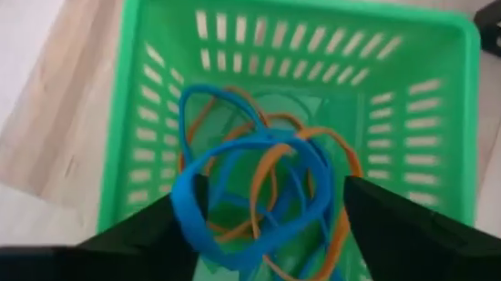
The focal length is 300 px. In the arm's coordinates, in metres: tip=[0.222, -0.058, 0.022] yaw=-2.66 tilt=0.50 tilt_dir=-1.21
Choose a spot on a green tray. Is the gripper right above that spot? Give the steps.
Green tray: pixel (140, 110)
Spot straight below the gripper: (272, 190)
Error right in the image: about -0.047 m
Error up in the image: about 0.027 m
Image right, in the arm's axes = (cos(yaw), sin(yaw)) = (cos(-2.66), sin(-2.66)) = (-0.886, -0.463)
Image up, in the arm's axes = (-sin(yaw), cos(yaw)) = (0.463, -0.886)
Move = error right * image right + error up * image up = -0.047 * (-0.886, -0.463) + 0.027 * (0.463, -0.886) = (0.054, -0.002) m
New position = tip + move = (0.222, -0.058) + (0.054, -0.002) = (0.276, -0.060) m
Length of the move = sqrt(0.054^2 + (-0.002)^2) = 0.054 m
Lined up (within 0.02 m)? 0.054 >= 0.02, so no
